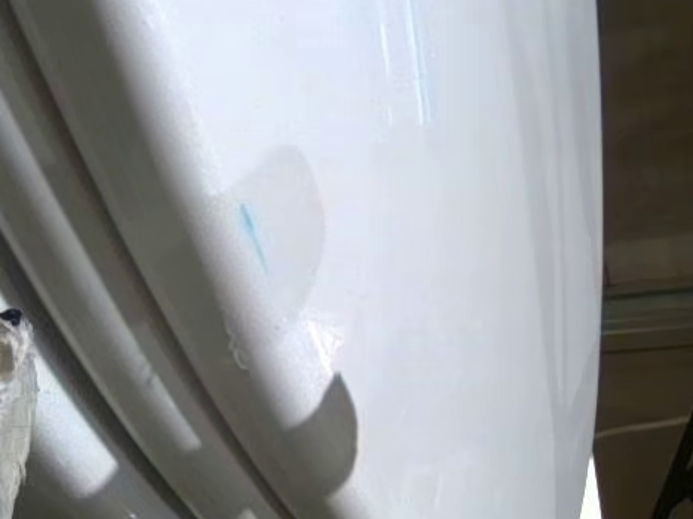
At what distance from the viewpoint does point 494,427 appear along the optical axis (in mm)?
249

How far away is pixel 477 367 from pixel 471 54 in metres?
0.077

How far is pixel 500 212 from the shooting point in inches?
10.38

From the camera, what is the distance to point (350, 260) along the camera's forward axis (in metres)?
0.174

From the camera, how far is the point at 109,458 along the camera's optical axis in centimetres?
15.4

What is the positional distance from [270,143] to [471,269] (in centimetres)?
9.9

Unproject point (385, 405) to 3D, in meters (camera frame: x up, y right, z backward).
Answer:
(-0.028, 0.008, -0.184)

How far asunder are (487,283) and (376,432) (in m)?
0.080

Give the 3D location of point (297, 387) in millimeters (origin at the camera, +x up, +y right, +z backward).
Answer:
(-21, -8, -152)

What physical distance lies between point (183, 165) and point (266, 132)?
0.023 m

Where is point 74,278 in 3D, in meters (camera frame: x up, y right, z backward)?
(-0.003, -0.038, -0.135)

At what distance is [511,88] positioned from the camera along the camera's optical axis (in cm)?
27.9

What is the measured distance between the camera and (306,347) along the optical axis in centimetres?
15.4

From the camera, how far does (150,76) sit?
0.405 feet

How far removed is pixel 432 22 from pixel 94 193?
113 mm

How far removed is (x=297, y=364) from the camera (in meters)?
0.152

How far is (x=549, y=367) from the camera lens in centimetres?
30.5
